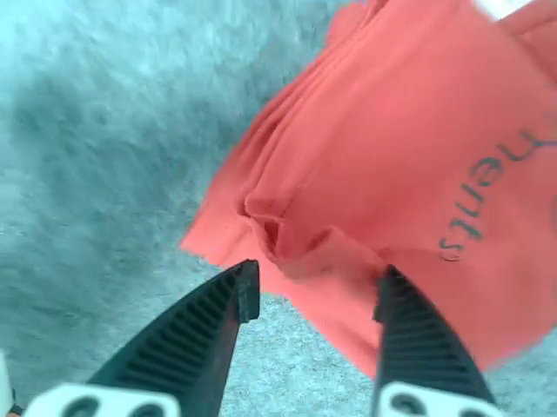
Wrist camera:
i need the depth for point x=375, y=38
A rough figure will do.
5 inches
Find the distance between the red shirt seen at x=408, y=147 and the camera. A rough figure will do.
6 inches
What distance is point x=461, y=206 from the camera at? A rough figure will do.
7 inches
